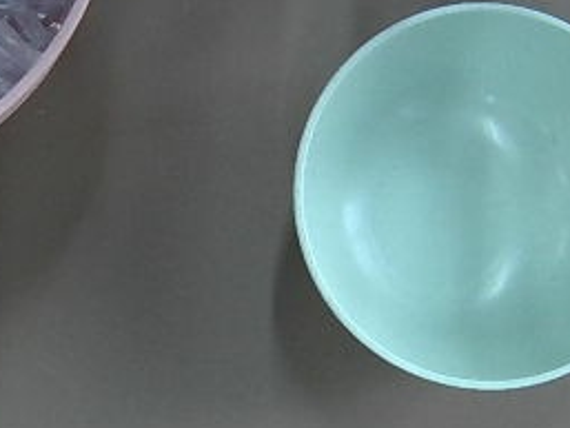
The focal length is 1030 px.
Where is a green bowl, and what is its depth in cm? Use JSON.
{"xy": [486, 180], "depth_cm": 40.2}
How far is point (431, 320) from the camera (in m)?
0.40
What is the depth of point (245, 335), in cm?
40.2
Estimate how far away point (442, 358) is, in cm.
36.8
